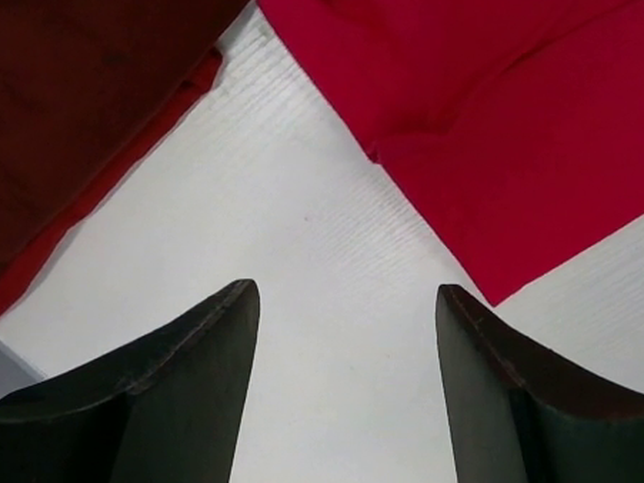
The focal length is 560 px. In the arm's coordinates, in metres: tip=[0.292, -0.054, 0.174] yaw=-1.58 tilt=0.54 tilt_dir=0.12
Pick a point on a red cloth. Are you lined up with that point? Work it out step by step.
Red cloth: pixel (549, 53)
Spot straight below the gripper: (380, 167)
Error right in the image: about 0.080 m
Error up in the image: about 0.057 m
Image right, in the arm's axes = (cos(yaw), sin(yaw)) = (cos(-1.58), sin(-1.58)) = (-0.009, -1.000)
Image up, in the arm's axes = (-sin(yaw), cos(yaw)) = (1.000, -0.009)
Move = error right * image right + error up * image up = 0.080 * (-0.009, -1.000) + 0.057 * (1.000, -0.009) = (0.056, -0.081) m
New position = tip + move = (0.292, -0.054) + (0.056, -0.081) = (0.348, -0.135) m
Length of the move = sqrt(0.056^2 + (-0.081)^2) = 0.098 m
Lined up (within 0.02 m)? 0.098 >= 0.02, so no
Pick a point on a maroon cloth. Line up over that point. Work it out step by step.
Maroon cloth: pixel (76, 3)
Spot straight below the gripper: (380, 167)
Error right in the image: about -0.129 m
Error up in the image: about 0.077 m
Image right, in the arm's axes = (cos(yaw), sin(yaw)) = (cos(-1.58), sin(-1.58)) = (-0.009, -1.000)
Image up, in the arm's axes = (-sin(yaw), cos(yaw)) = (1.000, -0.009)
Move = error right * image right + error up * image up = -0.129 * (-0.009, -1.000) + 0.077 * (1.000, -0.009) = (0.078, 0.128) m
New position = tip + move = (0.292, -0.054) + (0.078, 0.128) = (0.370, 0.074) m
Length of the move = sqrt(0.078^2 + 0.128^2) = 0.150 m
Already lined up (within 0.02 m)? 0.150 >= 0.02, so no
